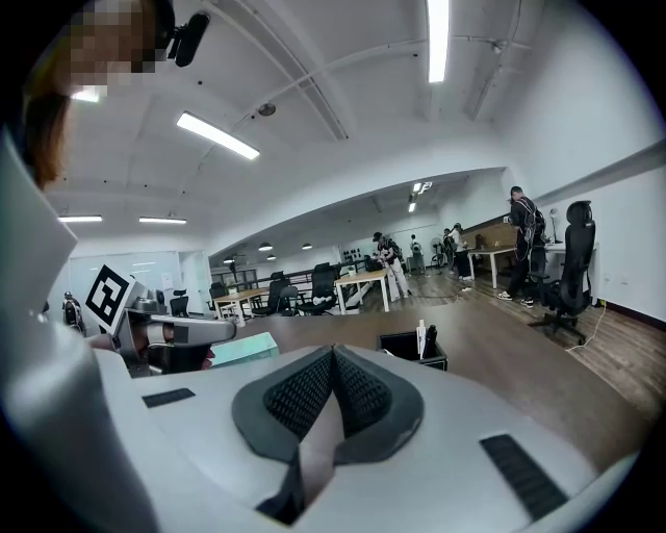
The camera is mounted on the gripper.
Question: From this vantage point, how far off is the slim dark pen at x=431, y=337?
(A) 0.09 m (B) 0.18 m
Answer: B

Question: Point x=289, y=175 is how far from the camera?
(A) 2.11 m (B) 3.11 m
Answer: B

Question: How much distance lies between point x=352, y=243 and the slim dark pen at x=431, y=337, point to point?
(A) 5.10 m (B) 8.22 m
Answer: A

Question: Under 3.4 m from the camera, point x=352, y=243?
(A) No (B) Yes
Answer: A

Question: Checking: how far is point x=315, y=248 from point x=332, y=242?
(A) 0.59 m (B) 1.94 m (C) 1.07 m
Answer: A

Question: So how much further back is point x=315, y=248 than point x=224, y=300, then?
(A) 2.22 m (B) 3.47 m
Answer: A

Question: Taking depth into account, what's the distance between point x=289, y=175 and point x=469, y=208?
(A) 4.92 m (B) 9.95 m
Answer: A

